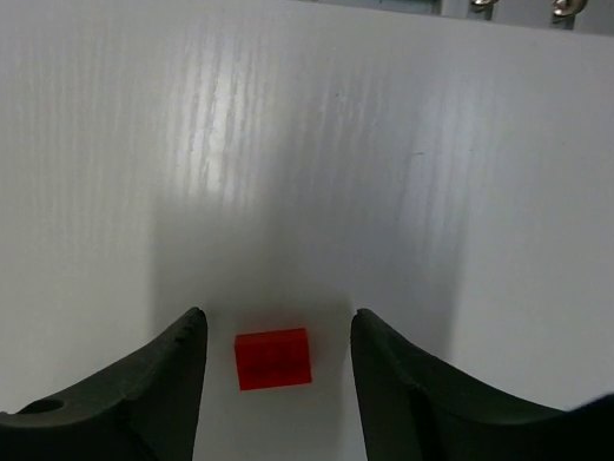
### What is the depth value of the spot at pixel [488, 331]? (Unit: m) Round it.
0.16 m, roughly.

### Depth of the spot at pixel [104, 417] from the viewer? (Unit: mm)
Looks like 63 mm.

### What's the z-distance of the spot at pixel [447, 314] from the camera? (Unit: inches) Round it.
6 in, roughly.

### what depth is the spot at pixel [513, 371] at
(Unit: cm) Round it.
Roughly 16 cm from the viewpoint.

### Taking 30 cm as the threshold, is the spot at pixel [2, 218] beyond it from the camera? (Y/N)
N

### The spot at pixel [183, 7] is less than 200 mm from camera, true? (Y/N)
Y

